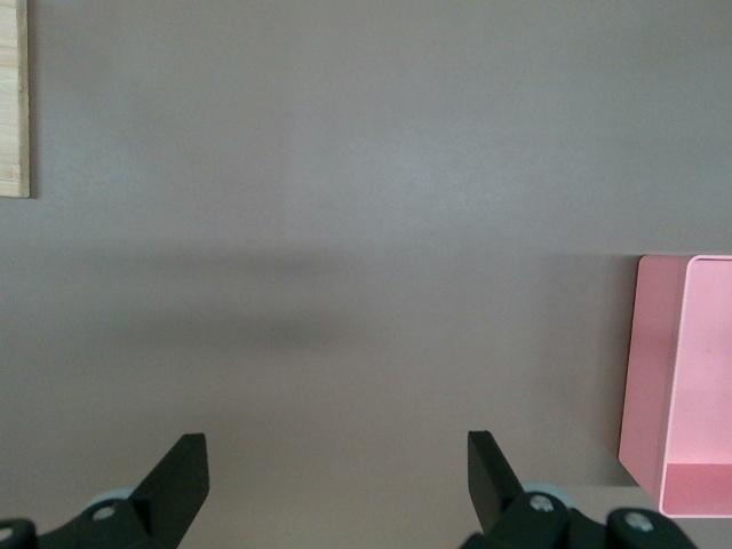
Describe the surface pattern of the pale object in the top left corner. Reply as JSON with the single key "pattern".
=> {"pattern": "wood grain"}
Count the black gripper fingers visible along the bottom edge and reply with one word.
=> Two
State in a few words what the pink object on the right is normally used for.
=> Holding or storing things
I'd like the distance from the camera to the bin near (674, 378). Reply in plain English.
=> 50.5 cm, roughly.
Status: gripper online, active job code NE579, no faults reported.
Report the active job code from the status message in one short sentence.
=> The active job code is NE579.
